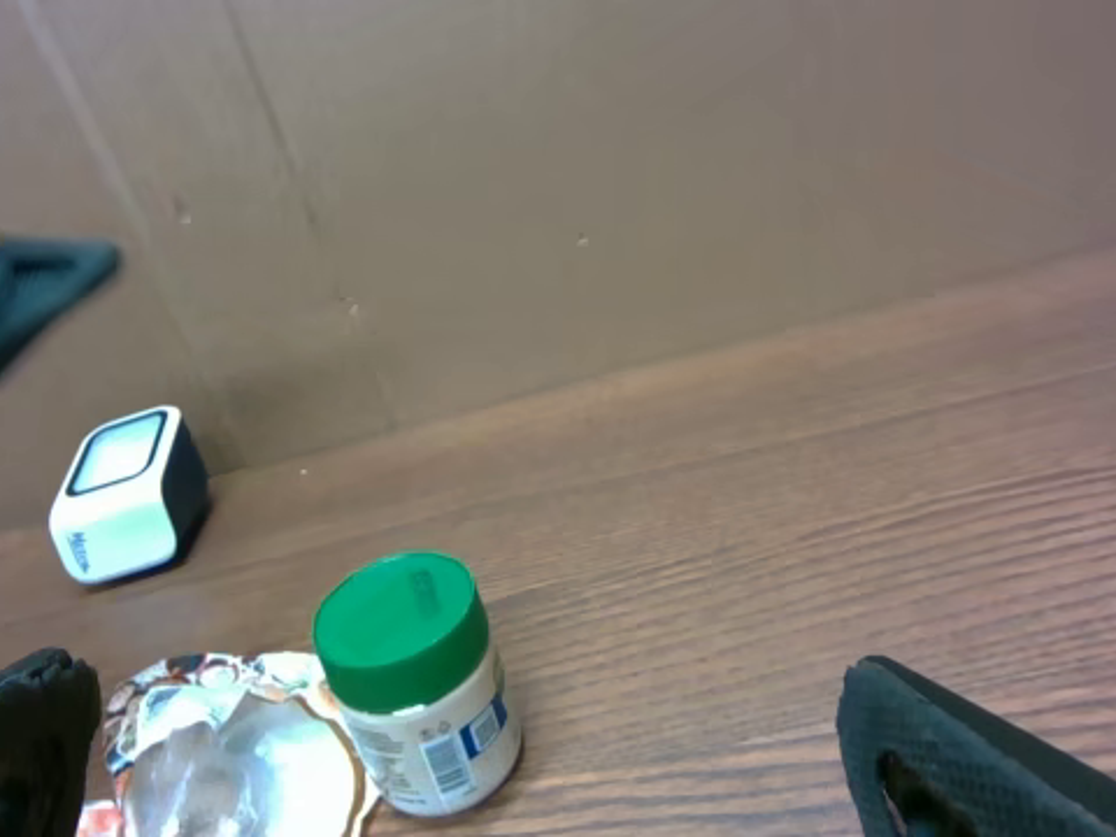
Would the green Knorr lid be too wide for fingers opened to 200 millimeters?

nope

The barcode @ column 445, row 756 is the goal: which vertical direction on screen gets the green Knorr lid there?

down

